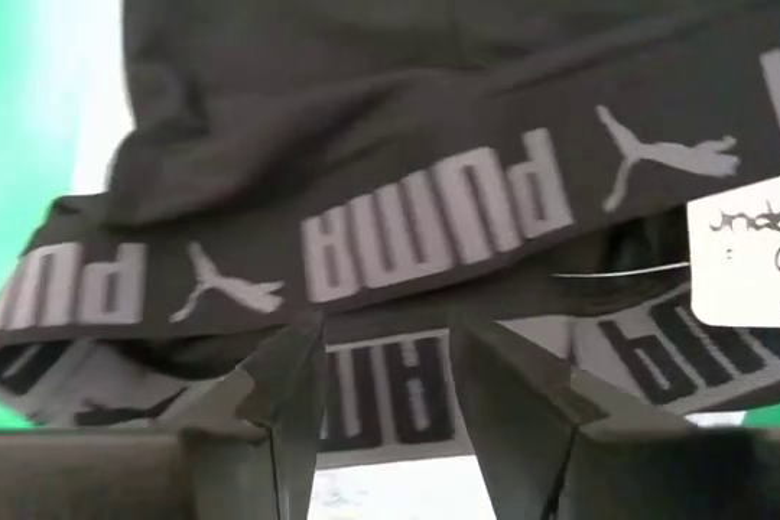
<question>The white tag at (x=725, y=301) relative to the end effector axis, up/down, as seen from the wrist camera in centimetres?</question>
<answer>0.6 up</answer>
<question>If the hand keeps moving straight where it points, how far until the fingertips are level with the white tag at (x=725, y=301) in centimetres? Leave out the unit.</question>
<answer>0.8</answer>
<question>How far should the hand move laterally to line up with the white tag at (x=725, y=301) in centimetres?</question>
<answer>8.5 to the right</answer>
